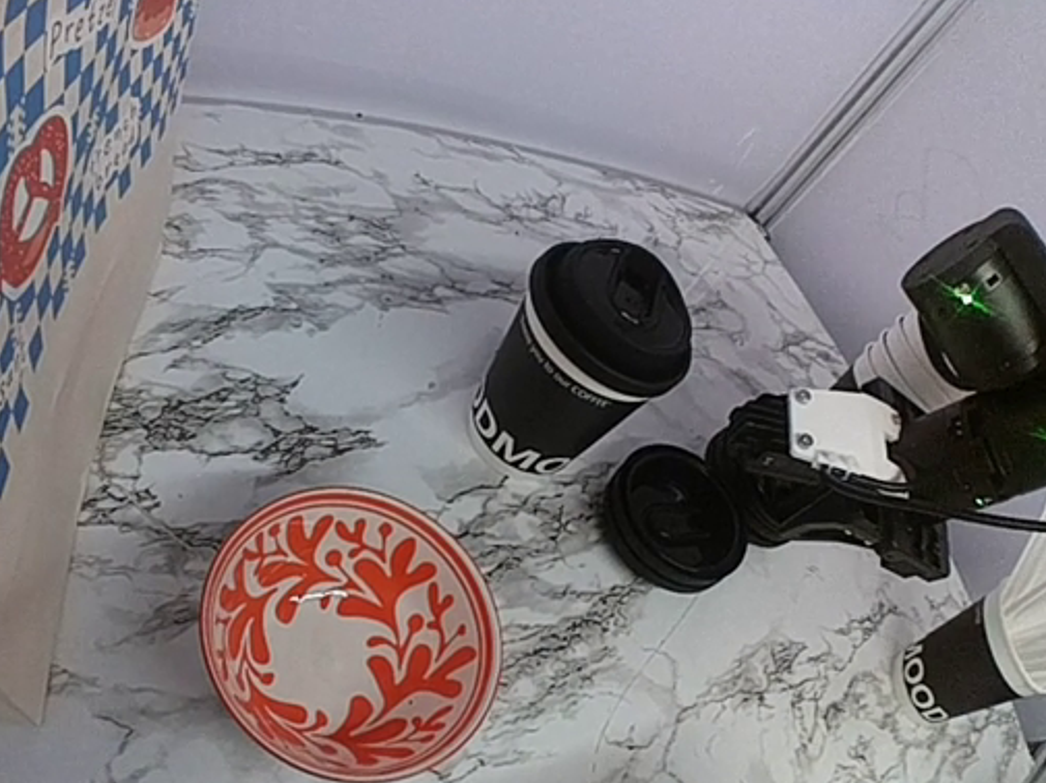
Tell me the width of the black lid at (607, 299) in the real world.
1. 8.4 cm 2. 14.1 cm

1

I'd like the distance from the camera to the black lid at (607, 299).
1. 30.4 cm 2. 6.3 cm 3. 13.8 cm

1

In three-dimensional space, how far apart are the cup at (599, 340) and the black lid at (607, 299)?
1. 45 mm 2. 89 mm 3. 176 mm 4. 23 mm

4

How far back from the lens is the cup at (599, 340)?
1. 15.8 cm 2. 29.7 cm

2

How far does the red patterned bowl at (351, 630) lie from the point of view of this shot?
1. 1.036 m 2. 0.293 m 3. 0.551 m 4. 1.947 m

2

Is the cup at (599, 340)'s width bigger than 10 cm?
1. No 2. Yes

1

